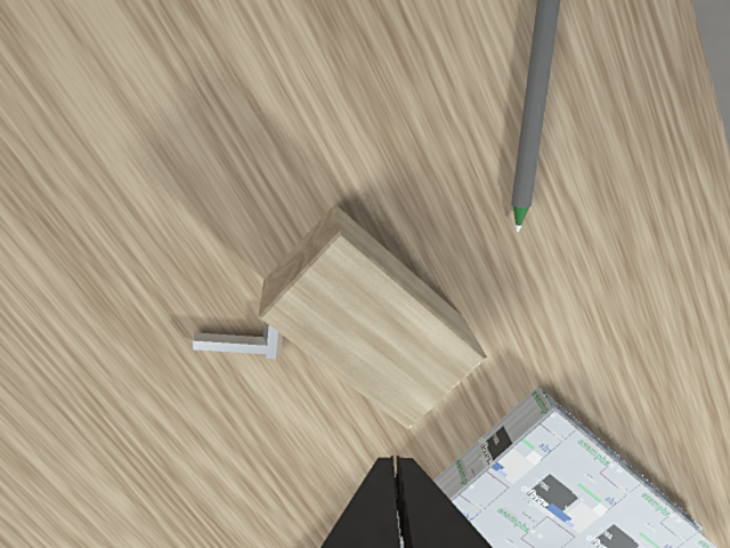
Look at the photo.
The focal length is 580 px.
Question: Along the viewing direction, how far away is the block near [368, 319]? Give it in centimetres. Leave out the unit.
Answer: 22.5

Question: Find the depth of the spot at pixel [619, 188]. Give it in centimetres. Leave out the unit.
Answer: 25.6

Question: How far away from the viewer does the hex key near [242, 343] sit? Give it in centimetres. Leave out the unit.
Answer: 25.8

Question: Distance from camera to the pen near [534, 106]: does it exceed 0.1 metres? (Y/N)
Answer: Y

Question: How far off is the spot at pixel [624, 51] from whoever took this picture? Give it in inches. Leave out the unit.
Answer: 9.2

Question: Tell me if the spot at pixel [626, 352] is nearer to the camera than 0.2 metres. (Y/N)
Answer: N

